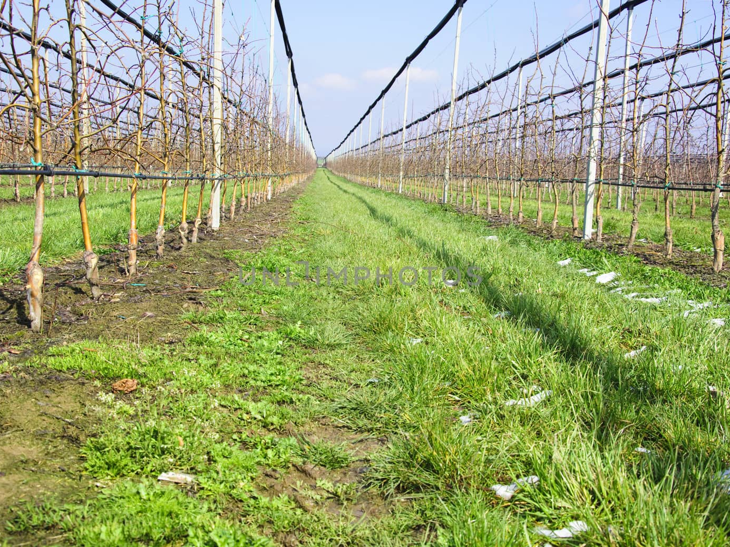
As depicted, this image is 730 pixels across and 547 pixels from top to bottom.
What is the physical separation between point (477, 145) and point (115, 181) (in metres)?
17.0

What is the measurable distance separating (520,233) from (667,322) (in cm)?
594

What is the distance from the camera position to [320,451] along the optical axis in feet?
7.32

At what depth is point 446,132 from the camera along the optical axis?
723 inches

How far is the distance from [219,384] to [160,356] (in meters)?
0.54

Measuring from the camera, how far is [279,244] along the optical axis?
7.57 meters

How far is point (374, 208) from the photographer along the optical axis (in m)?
13.7

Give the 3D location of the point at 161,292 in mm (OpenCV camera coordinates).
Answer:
(-1840, 171, 4480)

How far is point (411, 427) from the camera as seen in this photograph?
2.42m

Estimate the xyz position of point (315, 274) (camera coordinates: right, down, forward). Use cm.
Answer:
(-57, 1, 568)

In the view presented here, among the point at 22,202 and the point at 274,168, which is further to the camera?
the point at 274,168

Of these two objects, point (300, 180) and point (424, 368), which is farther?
point (300, 180)

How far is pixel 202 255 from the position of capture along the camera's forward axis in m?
6.34

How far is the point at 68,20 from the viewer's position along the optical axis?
3.58m

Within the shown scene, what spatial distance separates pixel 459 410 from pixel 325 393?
0.74 m

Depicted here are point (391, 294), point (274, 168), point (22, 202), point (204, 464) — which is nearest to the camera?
point (204, 464)

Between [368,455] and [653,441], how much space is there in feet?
4.17

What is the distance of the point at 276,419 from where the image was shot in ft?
7.99

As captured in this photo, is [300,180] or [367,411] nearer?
[367,411]

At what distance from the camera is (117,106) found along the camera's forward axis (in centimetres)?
454

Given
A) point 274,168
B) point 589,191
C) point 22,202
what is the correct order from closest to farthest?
point 589,191, point 22,202, point 274,168

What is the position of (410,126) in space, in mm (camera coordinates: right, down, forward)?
(2464, -7942, 26910)

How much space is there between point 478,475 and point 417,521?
32cm
